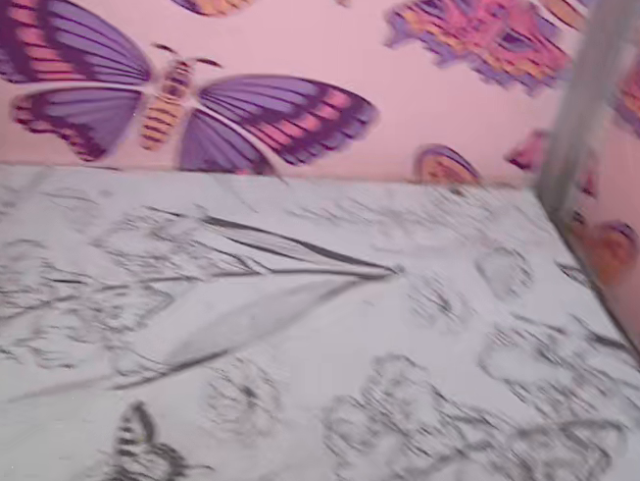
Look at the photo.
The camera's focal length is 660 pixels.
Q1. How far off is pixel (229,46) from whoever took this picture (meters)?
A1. 0.593 m

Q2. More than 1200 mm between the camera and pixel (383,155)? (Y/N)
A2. N

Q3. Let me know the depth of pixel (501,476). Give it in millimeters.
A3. 434 mm

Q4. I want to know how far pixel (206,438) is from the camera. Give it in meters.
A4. 0.423 m

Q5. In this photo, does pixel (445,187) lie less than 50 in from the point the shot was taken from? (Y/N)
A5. Y

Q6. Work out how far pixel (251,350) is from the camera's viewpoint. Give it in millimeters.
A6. 480 mm

